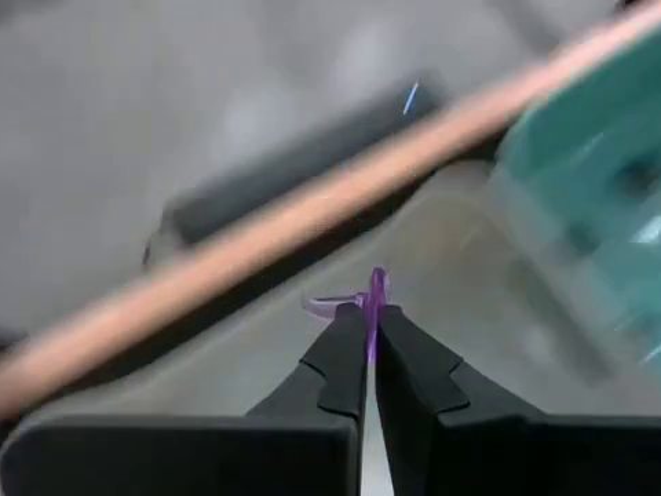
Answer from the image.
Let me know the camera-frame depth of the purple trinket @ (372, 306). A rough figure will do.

4 in

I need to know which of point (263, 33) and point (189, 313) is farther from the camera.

point (263, 33)

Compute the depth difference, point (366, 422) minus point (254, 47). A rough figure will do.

-36 in

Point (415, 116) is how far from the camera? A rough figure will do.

11 in

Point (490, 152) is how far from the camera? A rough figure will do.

10 in

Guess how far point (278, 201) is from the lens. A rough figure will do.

10 in

